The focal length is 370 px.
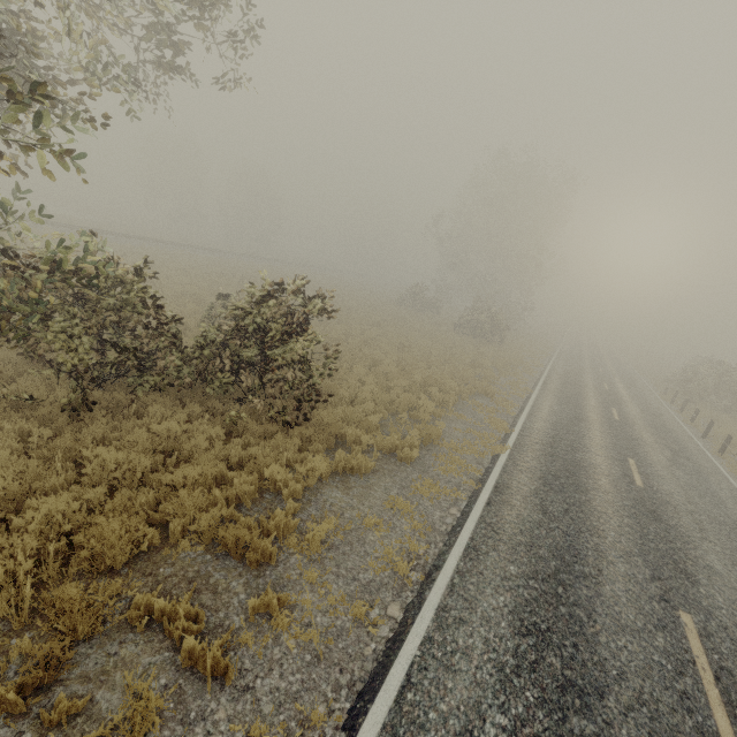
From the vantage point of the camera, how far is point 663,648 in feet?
18.0

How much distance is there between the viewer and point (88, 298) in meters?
6.99

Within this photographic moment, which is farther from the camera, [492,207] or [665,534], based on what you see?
[492,207]

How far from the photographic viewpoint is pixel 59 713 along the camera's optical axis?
3.35 meters

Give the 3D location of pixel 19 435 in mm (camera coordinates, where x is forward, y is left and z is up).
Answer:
(6777, 6428, -1239)

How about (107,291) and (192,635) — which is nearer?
(192,635)

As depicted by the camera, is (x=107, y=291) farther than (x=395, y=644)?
Yes

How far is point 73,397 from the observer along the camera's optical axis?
24.0ft

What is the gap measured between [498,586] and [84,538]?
6.06m

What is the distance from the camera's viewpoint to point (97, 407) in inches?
301

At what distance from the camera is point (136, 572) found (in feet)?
16.1

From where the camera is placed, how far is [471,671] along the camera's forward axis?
4527 mm

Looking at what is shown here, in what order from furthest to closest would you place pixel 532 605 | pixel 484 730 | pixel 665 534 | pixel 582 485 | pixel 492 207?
1. pixel 492 207
2. pixel 582 485
3. pixel 665 534
4. pixel 532 605
5. pixel 484 730

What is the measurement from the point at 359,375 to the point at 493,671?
1067 centimetres

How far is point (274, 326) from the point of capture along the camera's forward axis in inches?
329

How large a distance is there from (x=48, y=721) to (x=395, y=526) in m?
4.97

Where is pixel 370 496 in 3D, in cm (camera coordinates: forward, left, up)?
(762, -4, -265)

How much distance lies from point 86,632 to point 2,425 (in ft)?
16.3

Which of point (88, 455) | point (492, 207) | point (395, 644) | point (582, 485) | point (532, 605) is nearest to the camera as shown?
point (395, 644)

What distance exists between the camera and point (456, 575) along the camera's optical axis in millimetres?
5980

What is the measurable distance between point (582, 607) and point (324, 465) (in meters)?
4.84
